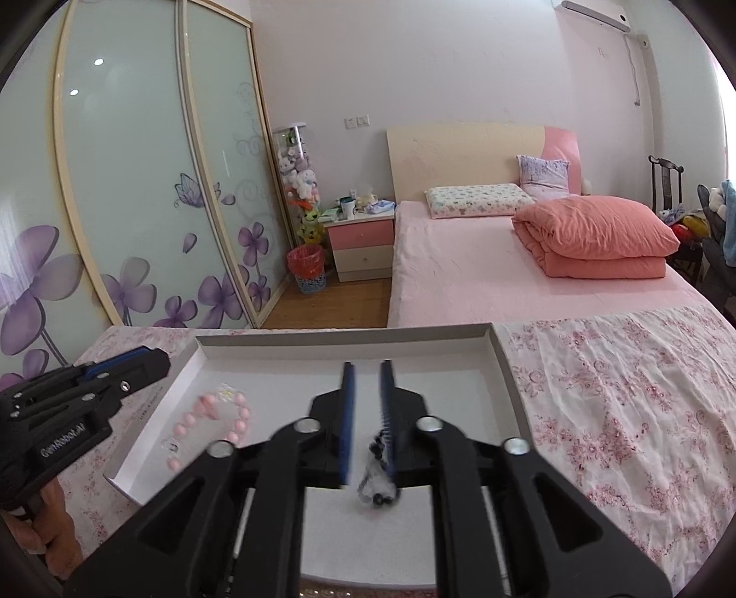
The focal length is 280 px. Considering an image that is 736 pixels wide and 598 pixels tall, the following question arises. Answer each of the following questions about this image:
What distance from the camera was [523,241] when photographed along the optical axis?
112.7 centimetres

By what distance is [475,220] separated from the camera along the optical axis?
55.87 inches

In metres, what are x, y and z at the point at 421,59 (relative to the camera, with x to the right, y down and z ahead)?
(0.376, -1.666, 1.423)

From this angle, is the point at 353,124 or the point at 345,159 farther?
the point at 345,159

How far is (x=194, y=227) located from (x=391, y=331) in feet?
4.376

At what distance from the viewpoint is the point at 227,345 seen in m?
0.289

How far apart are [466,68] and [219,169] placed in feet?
5.781

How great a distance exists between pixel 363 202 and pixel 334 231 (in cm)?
30.5

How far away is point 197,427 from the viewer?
0.683 feet

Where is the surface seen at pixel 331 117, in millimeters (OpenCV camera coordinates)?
(-256, -1302, 1734)

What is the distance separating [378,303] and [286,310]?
24.13 inches

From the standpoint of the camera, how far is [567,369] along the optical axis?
0.685ft

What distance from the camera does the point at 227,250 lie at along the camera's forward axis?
1.415 meters

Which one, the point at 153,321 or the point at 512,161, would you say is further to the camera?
the point at 512,161

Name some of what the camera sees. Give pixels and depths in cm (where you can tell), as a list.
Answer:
- dark beaded bracelet (379, 474)
- tray (345, 333): 26.3 cm

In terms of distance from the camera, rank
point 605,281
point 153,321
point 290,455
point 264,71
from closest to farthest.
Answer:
point 290,455 → point 605,281 → point 153,321 → point 264,71

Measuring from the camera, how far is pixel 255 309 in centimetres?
166.8

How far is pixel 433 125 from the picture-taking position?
1.640 meters
